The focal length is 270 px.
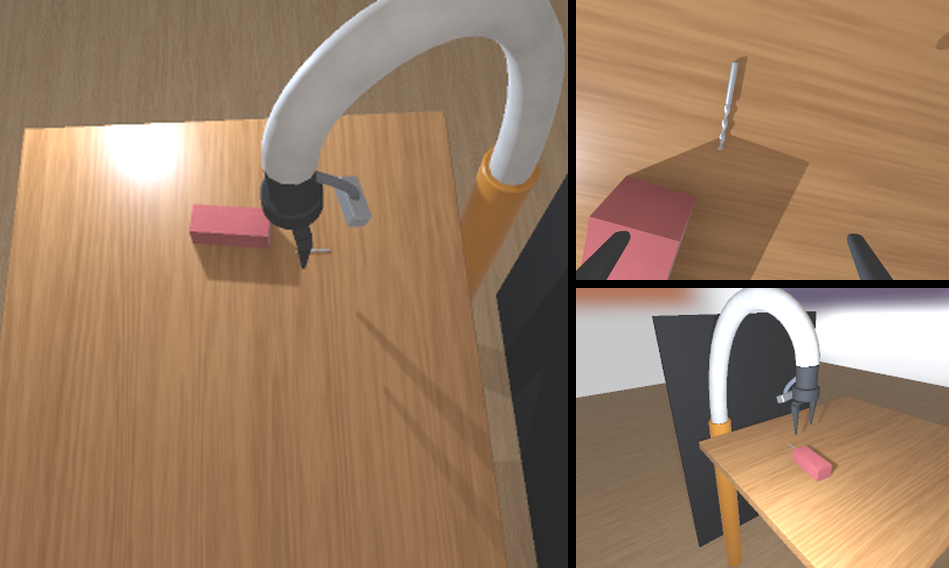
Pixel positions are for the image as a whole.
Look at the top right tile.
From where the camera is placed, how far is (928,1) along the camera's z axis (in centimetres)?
13.6

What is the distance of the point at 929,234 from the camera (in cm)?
19.5

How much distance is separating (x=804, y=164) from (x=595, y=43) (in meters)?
0.137

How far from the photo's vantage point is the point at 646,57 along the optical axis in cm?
14.6

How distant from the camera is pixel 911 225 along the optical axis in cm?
19.1

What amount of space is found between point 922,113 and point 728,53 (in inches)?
4.65

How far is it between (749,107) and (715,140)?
2.9 centimetres

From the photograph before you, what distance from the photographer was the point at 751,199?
0.182 metres

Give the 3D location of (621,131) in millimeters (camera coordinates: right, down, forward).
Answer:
(-85, -5, 163)

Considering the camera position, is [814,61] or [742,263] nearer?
[814,61]

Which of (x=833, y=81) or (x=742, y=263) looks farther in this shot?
(x=742, y=263)

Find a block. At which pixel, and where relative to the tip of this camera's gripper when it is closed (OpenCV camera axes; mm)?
(646,225), offset (-53, 10, 44)

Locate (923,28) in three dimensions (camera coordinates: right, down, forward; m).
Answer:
(0.084, -0.059, 0.141)

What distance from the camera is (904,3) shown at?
0.137 metres

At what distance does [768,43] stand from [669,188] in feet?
0.363

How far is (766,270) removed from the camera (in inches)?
8.17

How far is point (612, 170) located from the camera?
17.3cm
